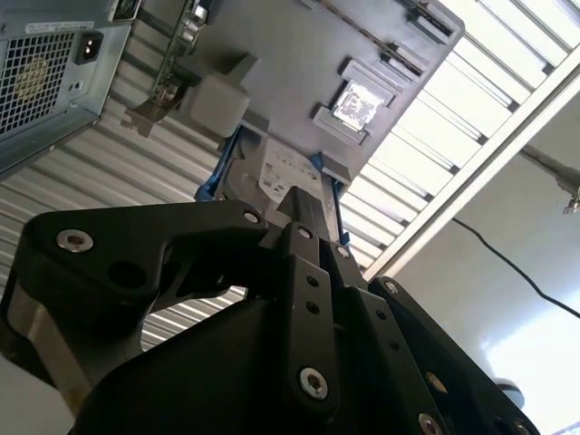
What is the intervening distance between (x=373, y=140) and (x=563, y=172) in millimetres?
340

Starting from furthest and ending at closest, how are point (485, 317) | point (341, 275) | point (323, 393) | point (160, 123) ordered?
point (485, 317) → point (160, 123) → point (341, 275) → point (323, 393)

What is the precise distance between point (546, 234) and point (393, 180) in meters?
0.60

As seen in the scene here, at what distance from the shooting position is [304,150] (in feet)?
1.18

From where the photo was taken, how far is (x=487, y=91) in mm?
336

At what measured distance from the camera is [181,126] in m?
0.36

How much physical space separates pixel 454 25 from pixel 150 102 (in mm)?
242

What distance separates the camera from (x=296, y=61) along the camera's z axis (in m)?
0.32

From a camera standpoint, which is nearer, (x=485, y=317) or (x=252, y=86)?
(x=252, y=86)

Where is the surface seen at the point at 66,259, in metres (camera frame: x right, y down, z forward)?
(-0.041, 0.008, 0.065)

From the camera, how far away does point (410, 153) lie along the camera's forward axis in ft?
1.21

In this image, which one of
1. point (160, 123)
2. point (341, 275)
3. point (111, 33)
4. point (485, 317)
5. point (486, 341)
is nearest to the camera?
point (341, 275)

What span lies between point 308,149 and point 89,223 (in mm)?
297

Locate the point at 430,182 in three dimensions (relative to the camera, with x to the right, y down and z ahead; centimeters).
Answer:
(15.3, -3.7, 38.5)

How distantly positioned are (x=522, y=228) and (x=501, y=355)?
2.657ft

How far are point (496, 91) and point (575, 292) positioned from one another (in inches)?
31.93

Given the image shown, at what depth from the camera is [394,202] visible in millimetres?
399

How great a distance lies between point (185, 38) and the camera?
0.25 metres

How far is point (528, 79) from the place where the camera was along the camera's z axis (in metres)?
0.33

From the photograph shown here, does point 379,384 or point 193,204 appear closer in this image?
point 379,384

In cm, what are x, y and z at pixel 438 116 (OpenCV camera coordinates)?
(14.5, -9.8, 34.8)

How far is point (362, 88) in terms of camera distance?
0.32 m

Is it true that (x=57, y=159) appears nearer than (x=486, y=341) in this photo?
Yes
